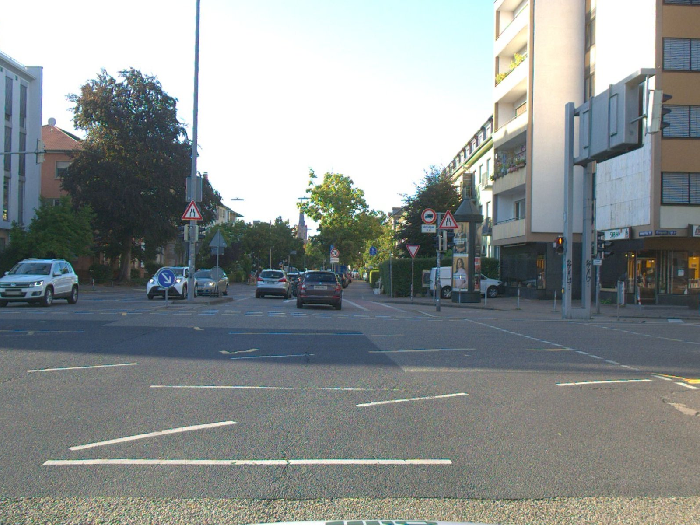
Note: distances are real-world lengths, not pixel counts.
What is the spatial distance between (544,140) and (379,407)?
33.9m

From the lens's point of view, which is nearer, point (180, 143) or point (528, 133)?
point (528, 133)

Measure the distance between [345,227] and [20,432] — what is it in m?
56.7

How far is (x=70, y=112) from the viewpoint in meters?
59.4

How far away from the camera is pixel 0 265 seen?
50.9m

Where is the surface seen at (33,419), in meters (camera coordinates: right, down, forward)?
(-2.90, 1.37, 6.45)

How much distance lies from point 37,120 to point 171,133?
10.9 m

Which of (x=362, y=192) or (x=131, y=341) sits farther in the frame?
(x=362, y=192)

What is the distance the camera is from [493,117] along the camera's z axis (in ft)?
149

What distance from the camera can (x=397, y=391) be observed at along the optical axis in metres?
8.22

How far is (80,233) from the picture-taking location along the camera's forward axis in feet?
170

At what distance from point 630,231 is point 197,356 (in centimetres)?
2686

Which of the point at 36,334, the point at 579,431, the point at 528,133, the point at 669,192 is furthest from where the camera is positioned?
the point at 528,133

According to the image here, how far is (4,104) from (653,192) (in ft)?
150

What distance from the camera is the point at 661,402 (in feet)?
25.7

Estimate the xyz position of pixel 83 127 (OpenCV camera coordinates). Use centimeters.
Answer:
(-2231, -1078, 5896)

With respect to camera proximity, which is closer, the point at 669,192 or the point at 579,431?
the point at 579,431

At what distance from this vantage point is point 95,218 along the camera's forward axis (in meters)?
52.7

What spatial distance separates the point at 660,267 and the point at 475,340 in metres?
22.9

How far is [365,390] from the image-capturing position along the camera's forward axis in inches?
324

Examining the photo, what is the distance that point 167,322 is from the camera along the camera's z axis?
17891mm

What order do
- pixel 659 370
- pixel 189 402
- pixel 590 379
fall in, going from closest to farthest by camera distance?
1. pixel 189 402
2. pixel 590 379
3. pixel 659 370

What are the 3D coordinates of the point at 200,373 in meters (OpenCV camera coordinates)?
(-1.94, 1.38, 9.18)
